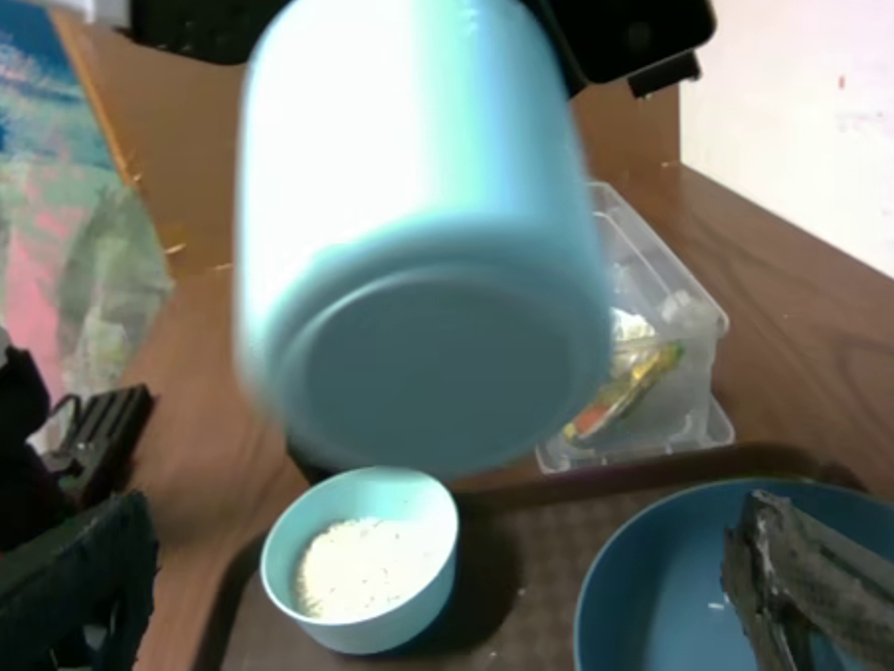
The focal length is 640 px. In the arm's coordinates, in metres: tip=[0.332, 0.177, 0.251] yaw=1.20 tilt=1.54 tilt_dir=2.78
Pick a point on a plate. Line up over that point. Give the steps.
Plate: pixel (657, 620)
Spot straight below the gripper: below the image
Error right in the image ≈ 0.066 m
Error up in the image ≈ 0.163 m
Image right, in the arm's axes = (cos(yaw), sin(yaw)) = (cos(1.20), sin(1.20)) = (0.362, 0.932)
Image up, in the arm's axes = (-sin(yaw), cos(yaw)) = (-0.932, 0.362)
Move = error right · image right + error up · image up = 0.066 · (0.362, 0.932) + 0.163 · (-0.932, 0.362) = (-0.128, 0.121) m
Goal = tip + move = (0.332, 0.177) + (-0.128, 0.121) = (0.204, 0.298) m
Distance to move = √((-0.128)² + 0.121²) = 0.176 m
Lined up already (within 0.02 m)? 0.176 ≥ 0.02, so no
